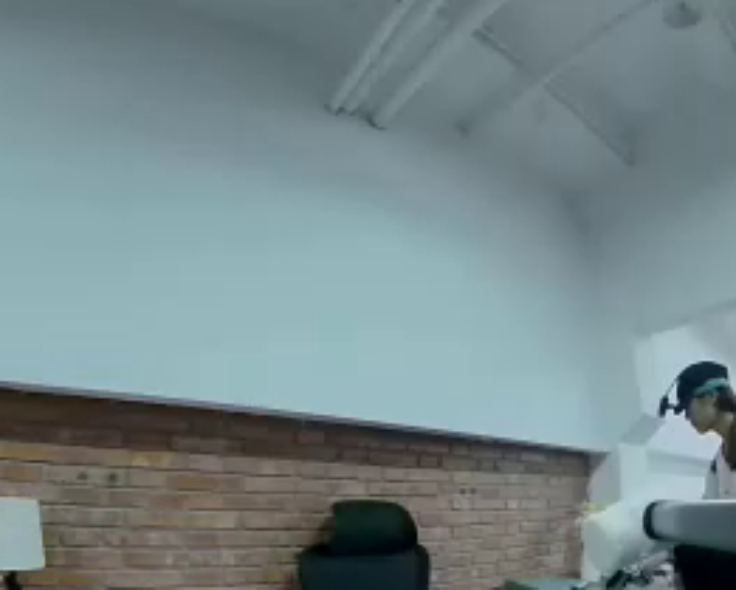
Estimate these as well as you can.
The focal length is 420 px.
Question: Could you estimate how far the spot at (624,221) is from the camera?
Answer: Approximately 282 cm.

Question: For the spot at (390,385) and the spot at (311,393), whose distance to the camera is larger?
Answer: Farther: the spot at (390,385)

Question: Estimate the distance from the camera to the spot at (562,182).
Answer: Maybe 300 cm.

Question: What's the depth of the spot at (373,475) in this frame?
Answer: I'd estimate 148 cm.

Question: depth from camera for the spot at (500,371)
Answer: The camera is 191 cm from the spot at (500,371).

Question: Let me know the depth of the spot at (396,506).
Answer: Somewhere near 135 cm.

